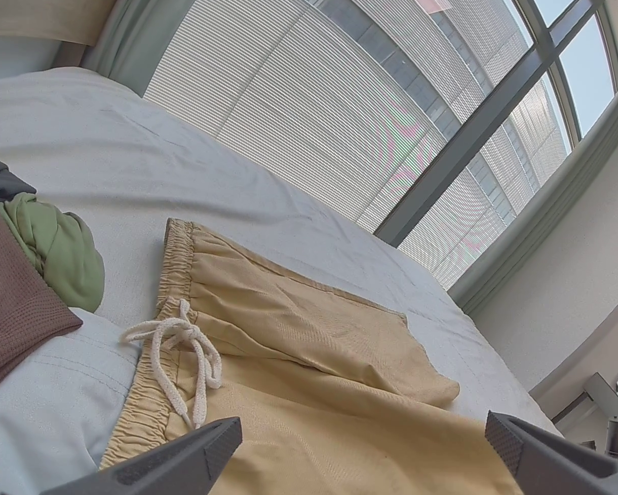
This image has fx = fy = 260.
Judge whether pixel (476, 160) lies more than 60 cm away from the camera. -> yes
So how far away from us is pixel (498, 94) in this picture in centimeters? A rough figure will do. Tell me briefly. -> Around 116 cm.
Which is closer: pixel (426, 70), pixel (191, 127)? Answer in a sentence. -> Pixel (191, 127) is nearer the lens.
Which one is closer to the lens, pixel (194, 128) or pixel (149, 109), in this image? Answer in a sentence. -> The nearer one is pixel (149, 109).
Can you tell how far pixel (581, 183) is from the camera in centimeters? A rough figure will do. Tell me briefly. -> 137 cm from the camera.
